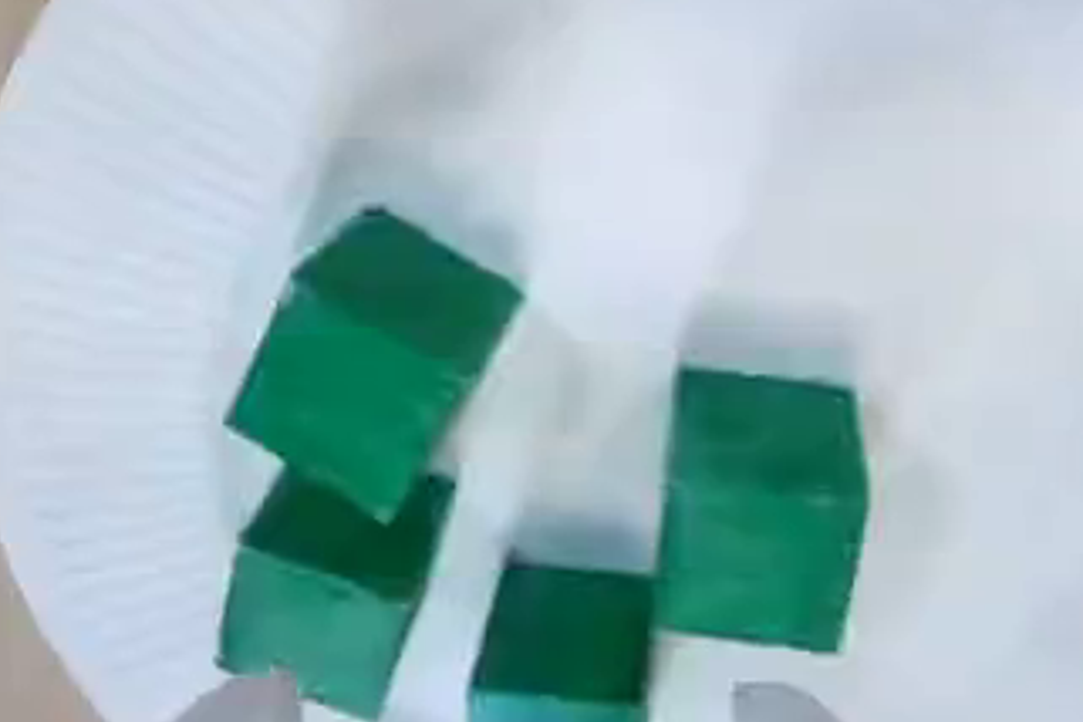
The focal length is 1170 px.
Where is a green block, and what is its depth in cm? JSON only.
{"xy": [386, 328], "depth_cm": 11.9}
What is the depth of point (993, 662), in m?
0.150
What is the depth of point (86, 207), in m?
0.138
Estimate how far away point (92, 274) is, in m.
0.143
